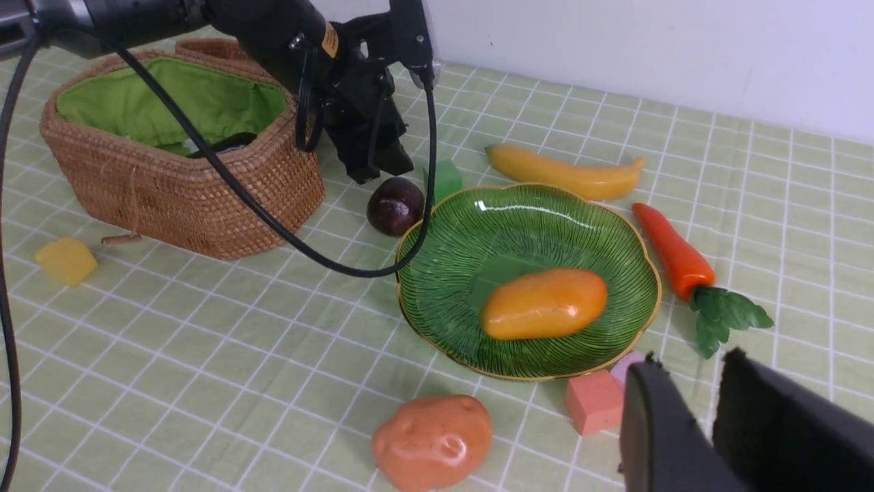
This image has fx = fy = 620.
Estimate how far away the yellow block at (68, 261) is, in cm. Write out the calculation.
True size: about 4.9 cm
Endpoints: (51, 242), (84, 279)
Size in the image = sqrt((84 - 51)^2 + (279 - 242)^2) = 50 px
Distance = focal length * true size / size in the image = 620 * 4.9 / 50 = 60.8 cm
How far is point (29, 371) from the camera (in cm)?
56.8
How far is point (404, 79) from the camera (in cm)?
89.9
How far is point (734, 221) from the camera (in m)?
0.684
